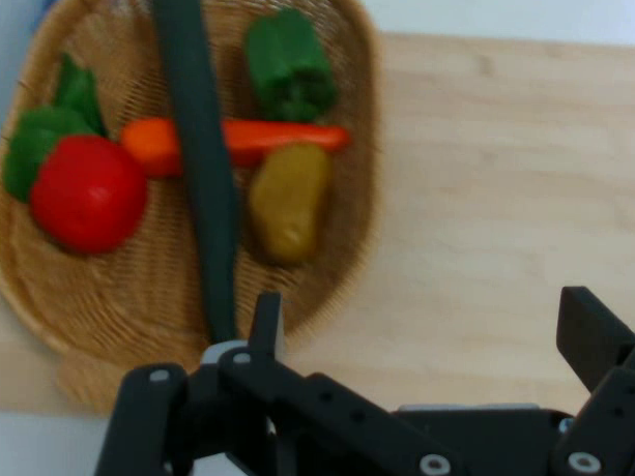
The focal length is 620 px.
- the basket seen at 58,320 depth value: 16.7 in
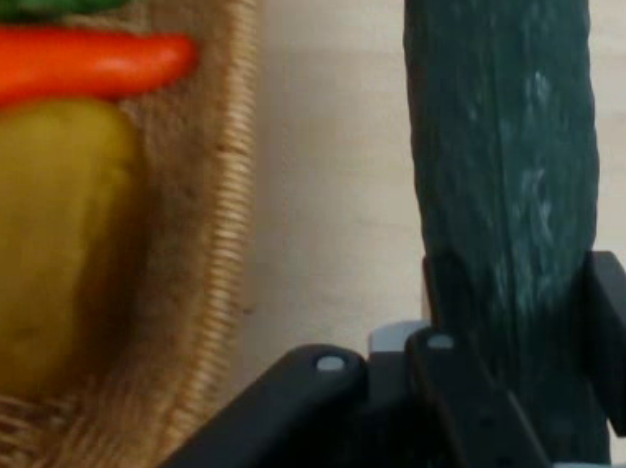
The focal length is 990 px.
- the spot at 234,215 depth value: 10.9 in
